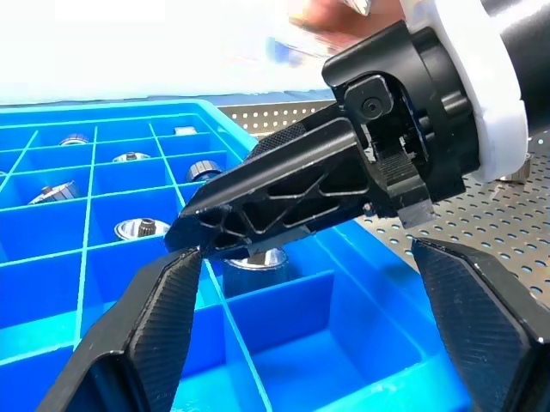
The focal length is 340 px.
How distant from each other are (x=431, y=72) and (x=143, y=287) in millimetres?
96

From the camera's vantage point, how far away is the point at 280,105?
53.3 cm

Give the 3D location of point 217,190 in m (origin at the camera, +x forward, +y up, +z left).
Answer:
(0.108, 0.005, 0.018)

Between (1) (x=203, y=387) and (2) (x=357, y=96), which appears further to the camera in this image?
(1) (x=203, y=387)

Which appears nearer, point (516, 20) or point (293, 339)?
point (516, 20)

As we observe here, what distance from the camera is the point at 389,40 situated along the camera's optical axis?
9.9 cm

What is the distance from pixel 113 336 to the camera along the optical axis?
0.205 feet

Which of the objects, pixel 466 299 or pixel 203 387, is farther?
pixel 203 387

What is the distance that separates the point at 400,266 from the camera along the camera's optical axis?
14.1 cm

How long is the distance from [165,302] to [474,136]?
0.10 metres

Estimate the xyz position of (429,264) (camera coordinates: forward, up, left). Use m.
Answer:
(0.095, -0.016, -0.043)

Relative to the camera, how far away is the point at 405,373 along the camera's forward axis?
0.10 metres

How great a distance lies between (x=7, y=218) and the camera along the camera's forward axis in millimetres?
191

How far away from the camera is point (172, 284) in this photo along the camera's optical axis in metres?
0.08

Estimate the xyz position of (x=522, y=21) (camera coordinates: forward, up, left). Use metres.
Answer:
(0.090, 0.050, -0.067)

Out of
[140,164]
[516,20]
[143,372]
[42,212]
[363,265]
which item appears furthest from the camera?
[140,164]

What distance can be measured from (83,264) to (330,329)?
130 millimetres

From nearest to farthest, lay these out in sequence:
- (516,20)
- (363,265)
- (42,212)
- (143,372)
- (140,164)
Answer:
1. (143,372)
2. (516,20)
3. (363,265)
4. (42,212)
5. (140,164)

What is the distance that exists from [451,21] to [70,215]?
21.4 centimetres

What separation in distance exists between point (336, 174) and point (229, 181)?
0.03 m

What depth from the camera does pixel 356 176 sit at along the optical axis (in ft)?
0.32

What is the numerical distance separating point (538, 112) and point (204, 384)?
0.17 meters

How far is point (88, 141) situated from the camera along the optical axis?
1.030 ft
